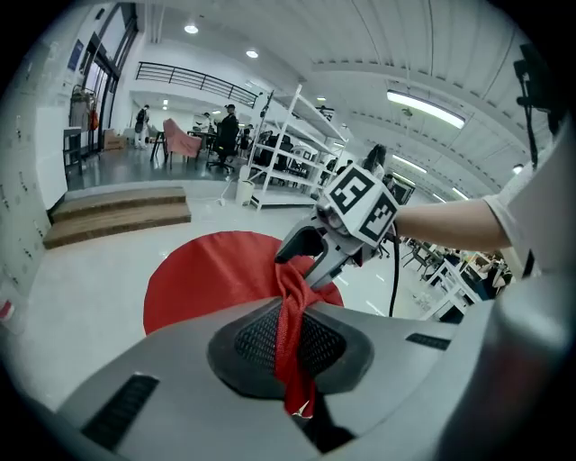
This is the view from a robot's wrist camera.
**For this photo, is the point at 284,199 or the point at 192,236 closer to the camera?**
point at 192,236

**Looking at this photo, is the point at 220,235 or the point at 288,226 farther from where the picture was taken?**
point at 288,226

**Depth to the point at 299,248, please. [metres] A rough figure will do. Leave out the unit.**
0.3

**How far away does the point at 164,206 sit from the point where this was shot (metres)? A rough figure will do. Leave out the unit.**
1.3

